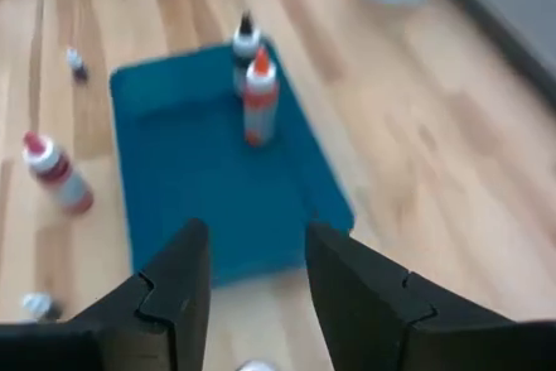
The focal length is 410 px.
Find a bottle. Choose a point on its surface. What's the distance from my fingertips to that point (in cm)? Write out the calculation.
Where the fingertips would meet: pixel (259, 235), depth ≈ 10.9 cm
Bottle: pixel (46, 158), depth ≈ 36.2 cm
Ahead = object depth - fingertip depth = 36.2 - 10.9 = 25.3 cm
Right of the fingertips ≈ -16.4 cm
Down from the fingertips ≈ -2.5 cm
Straight-line distance = sqrt(ahead^2 + right^2 + down^2) = sqrt(25.3^2 + (-16.4)^2 + (-2.5)^2) = 30.3 cm
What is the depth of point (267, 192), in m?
0.432
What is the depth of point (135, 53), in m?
0.567
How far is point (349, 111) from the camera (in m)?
0.481
